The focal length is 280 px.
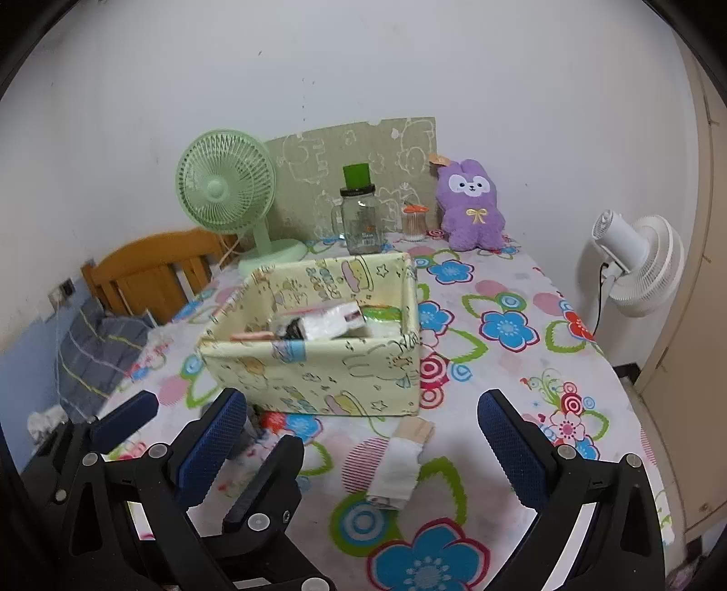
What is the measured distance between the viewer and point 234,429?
0.095 meters

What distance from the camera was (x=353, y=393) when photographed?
0.227 meters

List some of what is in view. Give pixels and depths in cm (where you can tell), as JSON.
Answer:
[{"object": "purple plush", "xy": [473, 205], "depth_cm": 49.6}, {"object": "tan cuff", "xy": [400, 459], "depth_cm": 19.2}, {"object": "box", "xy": [318, 373], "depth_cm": 21.7}, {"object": "white fan", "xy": [636, 264]}]

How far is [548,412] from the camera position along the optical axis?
8.32 inches

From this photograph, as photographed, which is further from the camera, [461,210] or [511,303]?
[461,210]

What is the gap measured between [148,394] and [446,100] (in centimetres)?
70.6

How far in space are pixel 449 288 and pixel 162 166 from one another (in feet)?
2.804

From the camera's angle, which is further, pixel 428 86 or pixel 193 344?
pixel 428 86

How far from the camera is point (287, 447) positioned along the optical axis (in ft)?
0.314

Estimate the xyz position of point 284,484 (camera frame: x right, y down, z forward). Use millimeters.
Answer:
(-27, 61, 82)

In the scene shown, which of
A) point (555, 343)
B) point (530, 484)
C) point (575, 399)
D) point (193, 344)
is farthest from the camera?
point (193, 344)

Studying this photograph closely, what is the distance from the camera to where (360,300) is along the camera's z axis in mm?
339

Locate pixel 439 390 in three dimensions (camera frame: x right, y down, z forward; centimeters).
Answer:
(7.8, 7.8, 26.3)

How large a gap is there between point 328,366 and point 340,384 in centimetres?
2.3

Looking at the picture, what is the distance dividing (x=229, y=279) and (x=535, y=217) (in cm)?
77.3

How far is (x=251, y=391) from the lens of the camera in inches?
9.40

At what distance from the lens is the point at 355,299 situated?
339 millimetres

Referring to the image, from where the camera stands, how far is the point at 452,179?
0.518m
